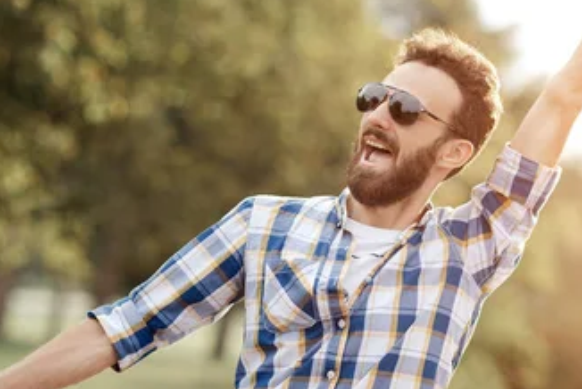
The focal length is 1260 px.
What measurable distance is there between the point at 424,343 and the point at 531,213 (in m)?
0.40

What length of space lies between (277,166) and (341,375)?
44.3 feet

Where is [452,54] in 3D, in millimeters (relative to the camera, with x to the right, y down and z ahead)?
(346, -300, 2693)

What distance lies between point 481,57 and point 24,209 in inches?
546

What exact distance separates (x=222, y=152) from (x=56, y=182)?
2.24m

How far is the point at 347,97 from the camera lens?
15.1m

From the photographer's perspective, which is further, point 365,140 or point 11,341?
point 11,341

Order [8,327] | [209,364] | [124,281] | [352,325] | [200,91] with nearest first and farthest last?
[352,325] < [200,91] < [124,281] < [209,364] < [8,327]

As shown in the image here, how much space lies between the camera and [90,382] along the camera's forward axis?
83.1 feet

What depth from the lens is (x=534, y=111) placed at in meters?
2.65

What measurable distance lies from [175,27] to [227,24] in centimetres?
60

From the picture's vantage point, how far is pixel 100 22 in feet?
40.1

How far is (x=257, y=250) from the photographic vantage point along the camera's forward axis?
2614 mm

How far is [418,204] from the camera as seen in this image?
2634 mm

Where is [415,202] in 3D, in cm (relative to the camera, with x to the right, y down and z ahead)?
(26, 2, 263)

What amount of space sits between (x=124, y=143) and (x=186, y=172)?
0.98 meters

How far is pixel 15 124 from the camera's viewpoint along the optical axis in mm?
12340

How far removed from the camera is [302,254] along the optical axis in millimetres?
2570

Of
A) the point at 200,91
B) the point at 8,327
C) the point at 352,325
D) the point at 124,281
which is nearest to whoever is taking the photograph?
the point at 352,325

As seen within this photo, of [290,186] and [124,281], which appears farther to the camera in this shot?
[124,281]

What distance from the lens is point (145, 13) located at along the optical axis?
1306cm

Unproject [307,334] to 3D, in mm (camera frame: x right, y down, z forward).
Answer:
(34, 276, 2499)

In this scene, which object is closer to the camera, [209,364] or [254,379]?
[254,379]
